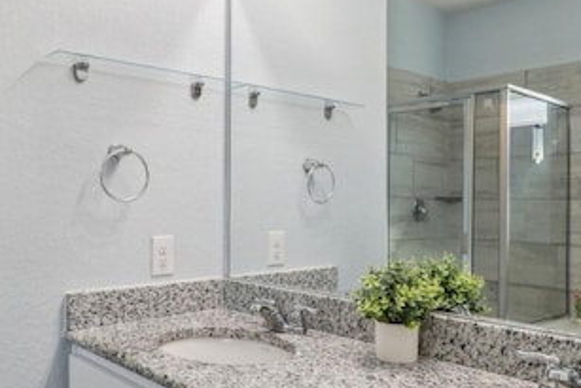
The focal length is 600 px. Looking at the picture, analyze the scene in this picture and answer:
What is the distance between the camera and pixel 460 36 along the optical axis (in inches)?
57.0

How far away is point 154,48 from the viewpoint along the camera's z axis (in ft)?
6.02

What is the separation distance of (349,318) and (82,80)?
0.99 m

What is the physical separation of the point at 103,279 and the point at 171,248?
9.4 inches

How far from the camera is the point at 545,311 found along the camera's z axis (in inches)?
50.3

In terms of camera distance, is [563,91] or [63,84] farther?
[63,84]

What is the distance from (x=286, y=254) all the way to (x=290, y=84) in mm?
538

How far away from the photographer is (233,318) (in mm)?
1820

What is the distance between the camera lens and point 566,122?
1.25m

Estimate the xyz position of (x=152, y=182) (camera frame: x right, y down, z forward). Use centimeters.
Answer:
(-42, -3, 183)

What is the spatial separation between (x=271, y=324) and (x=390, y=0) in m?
0.93

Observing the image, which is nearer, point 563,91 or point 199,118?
point 563,91

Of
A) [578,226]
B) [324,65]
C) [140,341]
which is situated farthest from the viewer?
[324,65]

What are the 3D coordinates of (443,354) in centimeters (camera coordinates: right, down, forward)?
(34, 36, 139)

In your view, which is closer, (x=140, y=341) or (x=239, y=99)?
(x=140, y=341)

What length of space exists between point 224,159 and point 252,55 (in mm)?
354

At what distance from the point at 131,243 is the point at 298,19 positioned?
86cm

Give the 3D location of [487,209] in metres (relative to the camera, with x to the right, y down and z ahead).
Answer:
(0.44, 0.03, 1.40)

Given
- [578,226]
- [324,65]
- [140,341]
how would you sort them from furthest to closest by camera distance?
[324,65] > [140,341] > [578,226]

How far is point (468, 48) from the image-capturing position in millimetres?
1430

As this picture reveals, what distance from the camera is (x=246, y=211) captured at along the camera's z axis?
6.49ft

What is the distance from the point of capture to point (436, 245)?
1499 mm

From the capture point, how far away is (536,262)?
4.30ft
